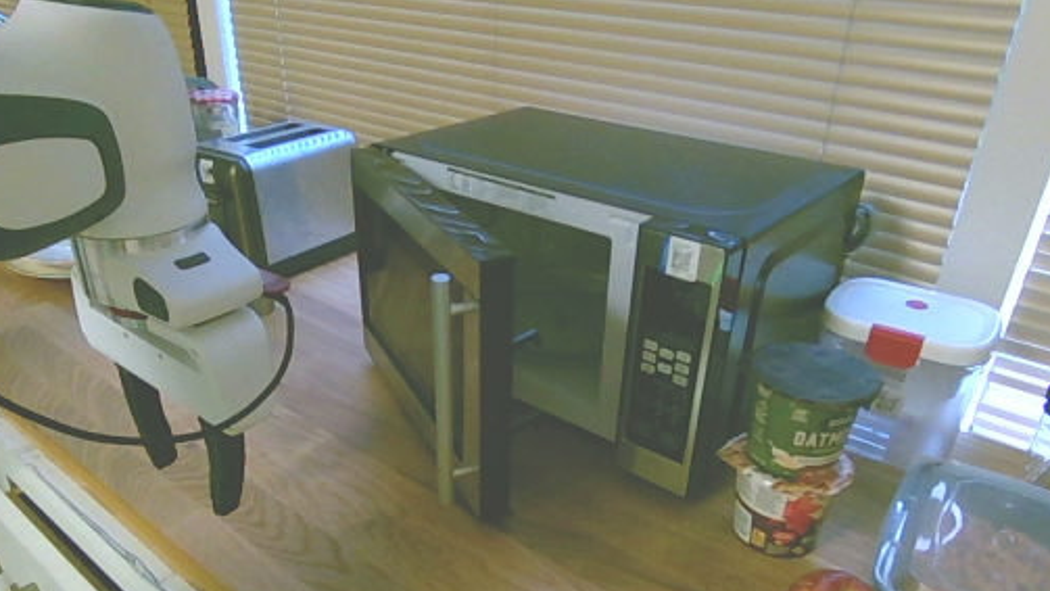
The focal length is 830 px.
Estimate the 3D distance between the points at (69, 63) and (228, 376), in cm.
19.1
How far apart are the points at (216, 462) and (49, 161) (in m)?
0.232
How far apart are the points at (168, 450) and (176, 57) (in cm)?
31.0
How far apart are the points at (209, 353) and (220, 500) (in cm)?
14.8
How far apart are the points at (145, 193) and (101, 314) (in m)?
0.142
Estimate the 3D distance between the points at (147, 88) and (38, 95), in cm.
6.1
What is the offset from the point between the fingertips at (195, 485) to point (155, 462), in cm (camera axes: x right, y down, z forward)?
-3.6, -1.7, 1.2
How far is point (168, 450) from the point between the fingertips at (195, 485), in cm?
4.2
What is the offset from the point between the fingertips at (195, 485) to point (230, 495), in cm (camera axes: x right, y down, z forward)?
3.8, 0.3, -3.6
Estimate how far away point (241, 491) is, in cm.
61.7
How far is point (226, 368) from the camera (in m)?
0.509
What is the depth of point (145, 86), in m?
0.467
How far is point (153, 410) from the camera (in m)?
0.641
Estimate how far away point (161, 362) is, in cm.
55.8
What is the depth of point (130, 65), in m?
0.459
